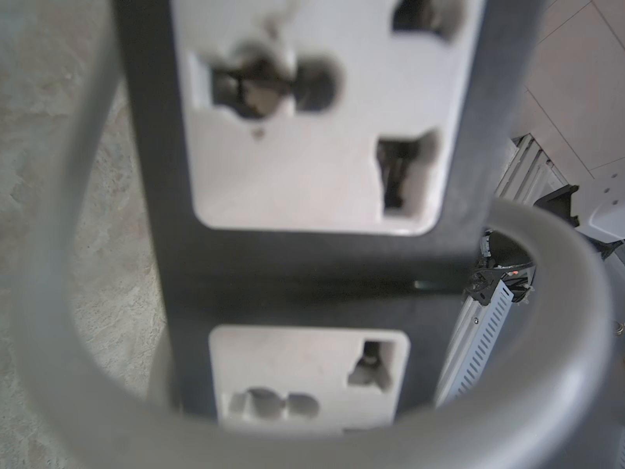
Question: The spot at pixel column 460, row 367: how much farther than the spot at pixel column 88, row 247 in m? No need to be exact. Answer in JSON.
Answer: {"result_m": 0.14}

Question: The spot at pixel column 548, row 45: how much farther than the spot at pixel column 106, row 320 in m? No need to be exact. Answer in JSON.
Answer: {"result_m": 0.27}

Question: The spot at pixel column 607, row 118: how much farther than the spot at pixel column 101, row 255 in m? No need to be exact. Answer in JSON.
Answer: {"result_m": 0.30}

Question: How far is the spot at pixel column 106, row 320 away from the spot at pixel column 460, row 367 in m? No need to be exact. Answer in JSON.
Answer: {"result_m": 0.47}

